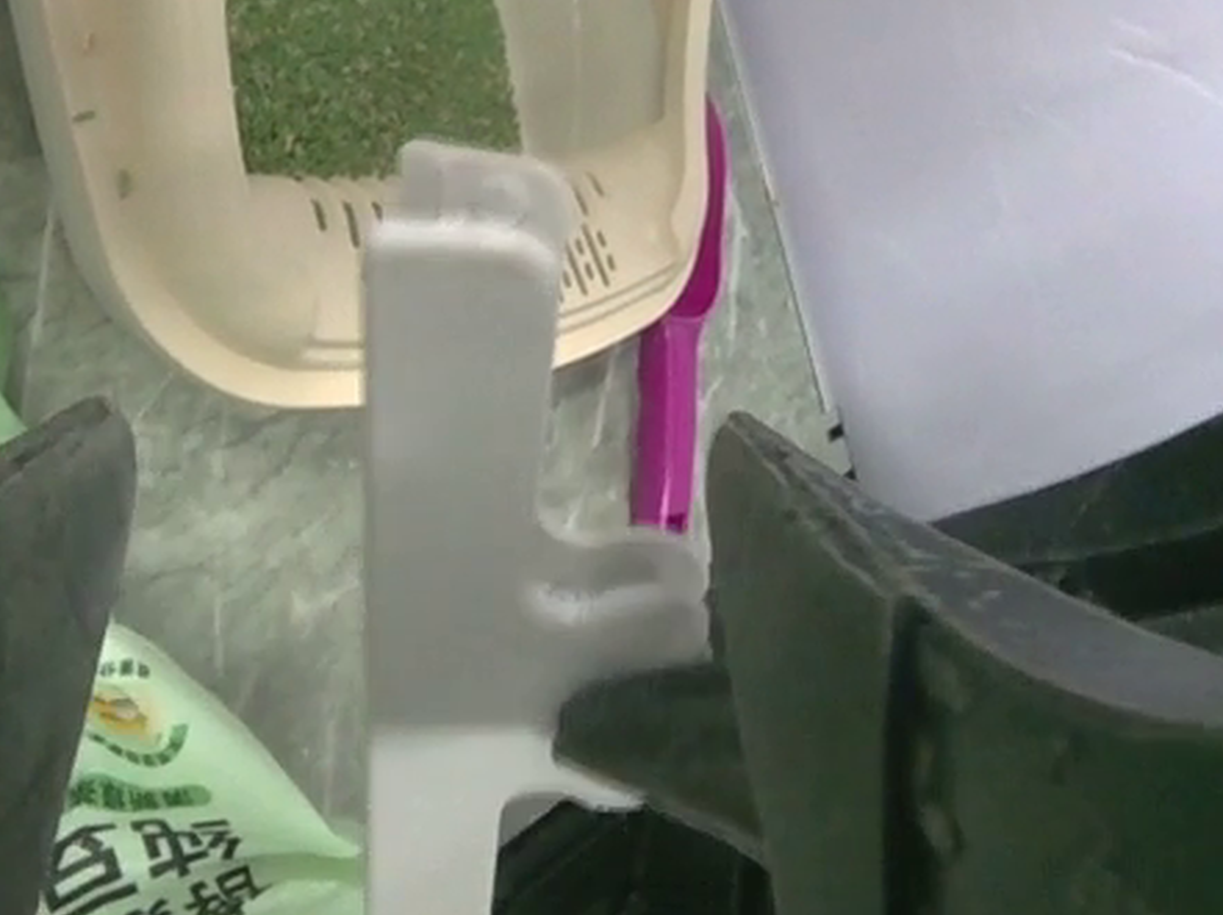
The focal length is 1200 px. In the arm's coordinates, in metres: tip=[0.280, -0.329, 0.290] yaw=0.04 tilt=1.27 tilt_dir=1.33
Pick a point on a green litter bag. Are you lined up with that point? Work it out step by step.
Green litter bag: pixel (206, 860)
Where the gripper would land if it went straight down: (419, 428)
Gap right in the image ≈ 0.098 m, after correcting for the viewing angle (in raw pixels, the point is left of the landing spot)
Gap up in the image ≈ -0.091 m
Image right, in the arm's axes = (cos(yaw), sin(yaw)) = (cos(0.04), sin(0.04)) = (0.999, 0.040)
Image up, in the arm's axes = (-sin(yaw), cos(yaw)) = (-0.040, 0.999)
Move = gap right · image right + gap up · image up = 0.098 · (0.999, 0.040) + (-0.091) · (-0.040, 0.999) = (0.102, -0.087) m
Target = tip + move = (0.280, -0.329) + (0.102, -0.087) = (0.382, -0.416) m
Distance to move = √(0.102² + (-0.087)²) = 0.134 m
Lined up (within 0.02 m)? 0.134 ≥ 0.02, so no
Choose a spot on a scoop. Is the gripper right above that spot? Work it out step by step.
Scoop: pixel (664, 420)
Where the gripper would land if it went straight down: (419, 428)
Gap right in the image ≈ 0.347 m
Gap up in the image ≈ 0.068 m
Image right, in the arm's axes = (cos(yaw), sin(yaw)) = (cos(0.04), sin(0.04)) = (0.999, 0.040)
Image up, in the arm's axes = (-sin(yaw), cos(yaw)) = (-0.040, 0.999)
Move = gap right · image right + gap up · image up = 0.347 · (0.999, 0.040) + 0.068 · (-0.040, 0.999) = (0.344, 0.082) m
Target = tip + move = (0.280, -0.329) + (0.344, 0.082) = (0.624, -0.247) m
Distance to move = √(0.344² + 0.082²) = 0.354 m
Lined up (within 0.02 m)? 0.354 ≥ 0.02, so no
